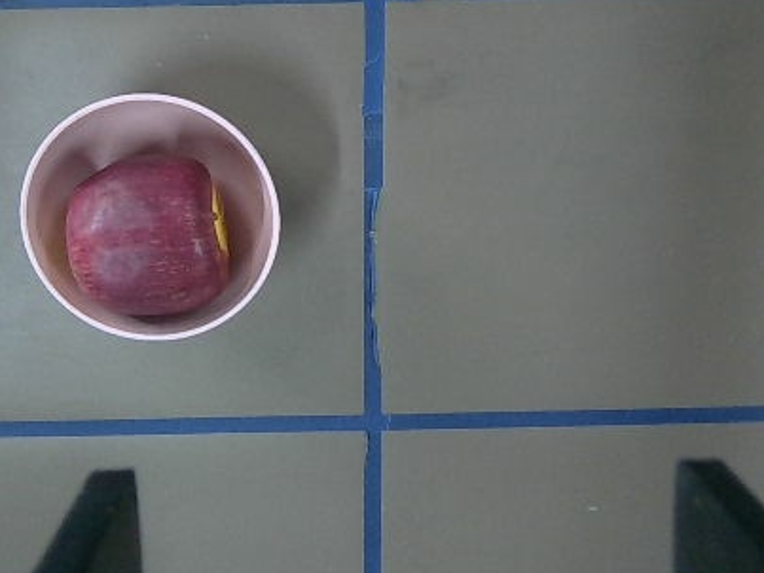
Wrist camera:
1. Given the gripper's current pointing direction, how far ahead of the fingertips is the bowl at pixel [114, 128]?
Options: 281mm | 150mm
281mm
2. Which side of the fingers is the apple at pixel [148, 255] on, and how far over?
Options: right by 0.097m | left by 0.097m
left by 0.097m
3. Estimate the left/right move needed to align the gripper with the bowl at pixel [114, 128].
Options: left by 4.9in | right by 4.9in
left by 4.9in
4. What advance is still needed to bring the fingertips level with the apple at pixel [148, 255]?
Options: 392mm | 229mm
229mm
